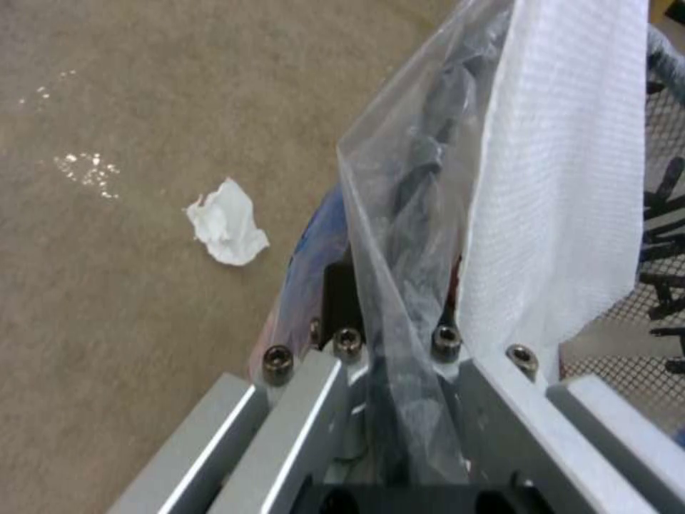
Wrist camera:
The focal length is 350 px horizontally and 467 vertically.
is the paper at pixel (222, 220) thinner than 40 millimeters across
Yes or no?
No.
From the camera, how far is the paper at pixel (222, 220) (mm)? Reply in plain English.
The camera is 482 millimeters from the paper at pixel (222, 220).
